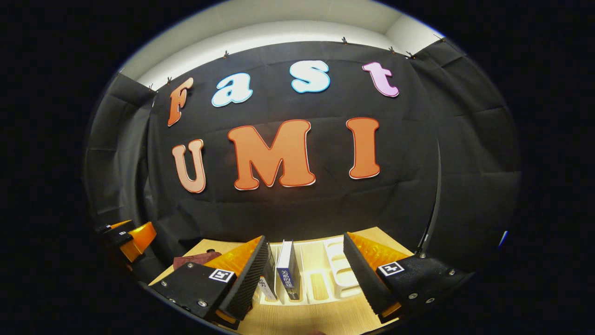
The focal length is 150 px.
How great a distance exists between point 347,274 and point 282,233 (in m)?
0.446

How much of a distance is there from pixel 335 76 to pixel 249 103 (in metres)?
0.440

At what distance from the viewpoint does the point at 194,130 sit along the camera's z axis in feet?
1.943

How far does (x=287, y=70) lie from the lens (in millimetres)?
573

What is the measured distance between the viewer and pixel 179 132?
0.583 metres

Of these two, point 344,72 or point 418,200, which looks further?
point 418,200

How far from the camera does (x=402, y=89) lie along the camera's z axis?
0.596 meters

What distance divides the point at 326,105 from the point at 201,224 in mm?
954

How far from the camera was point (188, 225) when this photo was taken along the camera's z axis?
2.155 ft

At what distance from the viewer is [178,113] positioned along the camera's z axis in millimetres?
571

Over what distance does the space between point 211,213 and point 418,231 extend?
1.367 meters

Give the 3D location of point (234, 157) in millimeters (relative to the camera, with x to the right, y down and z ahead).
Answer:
(-280, -67, 622)

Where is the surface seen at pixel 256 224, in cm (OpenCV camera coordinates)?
(-20.8, 30.4, 69.3)

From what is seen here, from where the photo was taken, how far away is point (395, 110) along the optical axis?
0.615 meters

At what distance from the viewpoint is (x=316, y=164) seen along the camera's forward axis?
2.082 ft

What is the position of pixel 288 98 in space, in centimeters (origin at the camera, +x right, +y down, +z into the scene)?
(-4.3, -36.6, 59.2)

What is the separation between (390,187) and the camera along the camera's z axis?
2.235ft

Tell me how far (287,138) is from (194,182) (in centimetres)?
53.1

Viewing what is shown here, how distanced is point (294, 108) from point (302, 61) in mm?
331

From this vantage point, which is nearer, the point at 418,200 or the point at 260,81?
the point at 260,81
